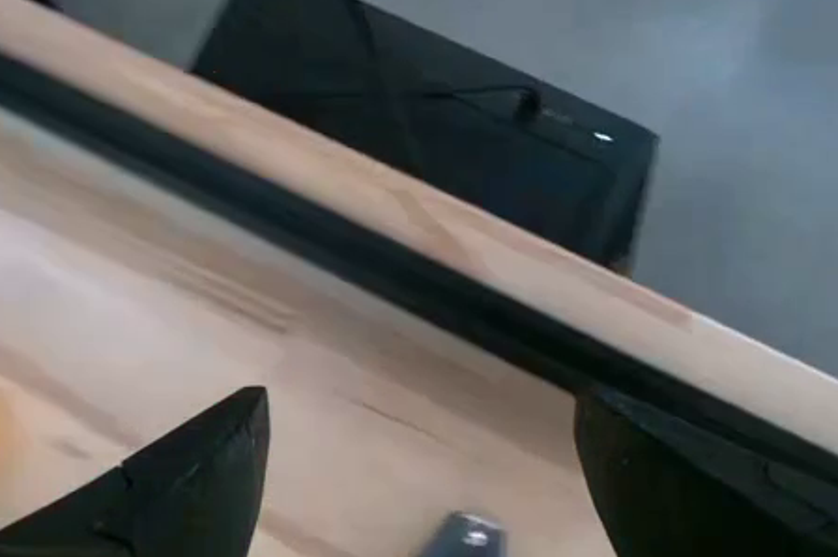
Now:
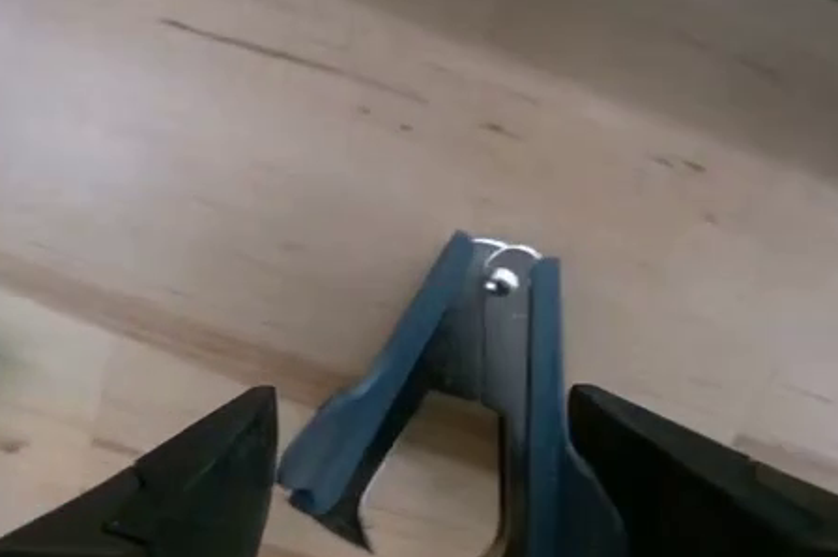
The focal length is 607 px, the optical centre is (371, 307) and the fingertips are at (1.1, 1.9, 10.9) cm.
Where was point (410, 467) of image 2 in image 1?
out of view
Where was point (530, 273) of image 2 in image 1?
[489, 536]
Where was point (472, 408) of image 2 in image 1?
out of view
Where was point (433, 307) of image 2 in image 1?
[440, 547]
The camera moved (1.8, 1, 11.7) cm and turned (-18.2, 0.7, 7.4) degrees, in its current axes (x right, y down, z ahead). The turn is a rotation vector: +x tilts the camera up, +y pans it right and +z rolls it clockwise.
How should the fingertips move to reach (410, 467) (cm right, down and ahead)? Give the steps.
In image 1: out of view, so can't triangulate
Depth by eye: about 11.8 cm
Right of the camera = (x - centre x) * depth / focal length = (410 - 371) * 11.8 / 607 = 0.8 cm
Down from the camera = (y - centre y) * depth / focal length = (467 - 307) * 11.8 / 607 = 3.1 cm
From the fingertips = (right, down, depth) - fingertips = (0.8, 3.1, 11.8) - (1.1, 1.9, 10.9) = (-0.3, 1.2, 0.9) cm
Would the fingertips close on that exact spot? maybe
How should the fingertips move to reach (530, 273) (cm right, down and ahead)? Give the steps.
In image 1: (489, 536)
Lens distortion: small
Corrected for the turn = (489, 536) rotated by (18.2, -0.7, -7.4) degrees = (489, 318)
Shift in y = 318 - 273 = 45 px
Pixels from centre = 318 - 307 = 11 px
Depth = (focal length * move down - pixels from centre * move ahead) / shift = (607 * 1 - 11 * 11.7) / 45 = (607 - 128.7) / 45 = 478.3 / 45 = 10.6 cm
Right of the camera = (x - centre x) * depth / focal length = (530 - 371) * 10.6 / 607 = 2.8 cm
Down from the camera = (y - centre y) * depth / focal length = (273 - 307) * 10.6 / 607 = -0.6 cm
From the fingertips = (right, down, depth) - fingertips = (2.8, -0.6, 10.6) - (1.1, 1.9, 10.9) = (1.7, -2.5, -0.3) cm
Would the fingertips close on that exact spot? no
